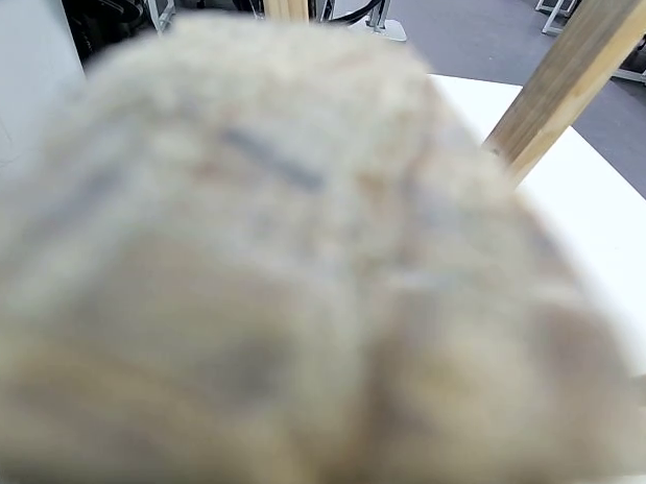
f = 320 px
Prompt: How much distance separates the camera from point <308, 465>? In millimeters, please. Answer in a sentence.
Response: The estimated depth of point <308, 465> from the camera is 83mm.

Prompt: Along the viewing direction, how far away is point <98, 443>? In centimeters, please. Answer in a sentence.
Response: The distance from the camera to point <98, 443> is 7.8cm.

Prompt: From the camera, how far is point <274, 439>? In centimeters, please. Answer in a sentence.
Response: Measured from the camera, point <274, 439> is 8.4cm away.

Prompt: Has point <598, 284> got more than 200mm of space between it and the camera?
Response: Yes

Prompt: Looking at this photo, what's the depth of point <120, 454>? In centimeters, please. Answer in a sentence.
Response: Along the camera's viewing axis, point <120, 454> is 7.8cm out.

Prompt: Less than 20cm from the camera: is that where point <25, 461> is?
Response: Yes

